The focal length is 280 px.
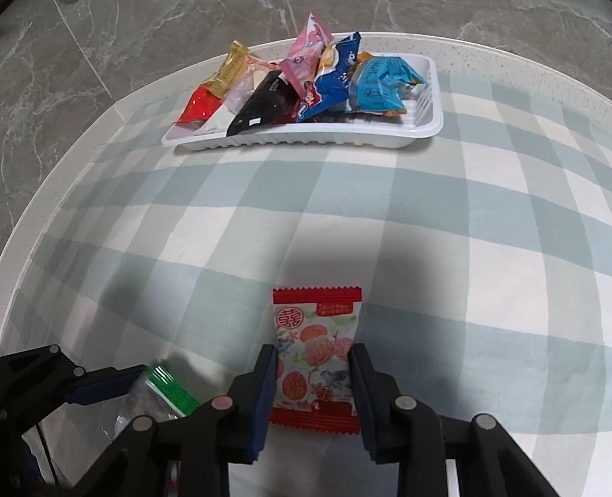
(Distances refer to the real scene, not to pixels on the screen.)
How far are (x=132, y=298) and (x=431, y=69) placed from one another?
35.4 centimetres

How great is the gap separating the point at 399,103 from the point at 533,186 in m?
0.128

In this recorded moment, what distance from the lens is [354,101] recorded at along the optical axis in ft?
0.705

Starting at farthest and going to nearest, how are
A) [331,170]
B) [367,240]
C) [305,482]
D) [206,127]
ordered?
[206,127]
[331,170]
[367,240]
[305,482]

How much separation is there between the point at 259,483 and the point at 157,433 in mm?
76

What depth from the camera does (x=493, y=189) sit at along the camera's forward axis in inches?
6.36

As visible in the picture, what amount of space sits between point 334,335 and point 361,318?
0.031 meters

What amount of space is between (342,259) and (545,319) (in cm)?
12.8

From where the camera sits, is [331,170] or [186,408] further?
[331,170]

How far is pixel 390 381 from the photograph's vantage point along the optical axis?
0.084 m

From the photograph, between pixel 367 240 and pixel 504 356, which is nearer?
pixel 504 356

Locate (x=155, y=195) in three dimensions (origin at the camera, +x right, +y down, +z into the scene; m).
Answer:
(-0.152, -0.058, 0.247)

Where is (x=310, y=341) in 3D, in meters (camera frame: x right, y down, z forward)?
(0.002, 0.038, 0.110)

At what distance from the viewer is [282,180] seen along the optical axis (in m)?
0.205

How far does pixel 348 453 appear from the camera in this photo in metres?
0.099

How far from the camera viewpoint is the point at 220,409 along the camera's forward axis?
6.8cm

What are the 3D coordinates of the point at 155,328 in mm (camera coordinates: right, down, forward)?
(-102, 51, 160)

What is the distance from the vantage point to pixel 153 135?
351 mm

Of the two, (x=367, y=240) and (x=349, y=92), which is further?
(x=349, y=92)

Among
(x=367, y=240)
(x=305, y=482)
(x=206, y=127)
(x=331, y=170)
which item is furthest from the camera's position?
(x=206, y=127)

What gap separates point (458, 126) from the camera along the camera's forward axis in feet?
0.679

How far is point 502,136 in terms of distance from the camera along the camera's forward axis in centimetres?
19.2

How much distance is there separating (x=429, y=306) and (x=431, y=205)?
0.229 feet
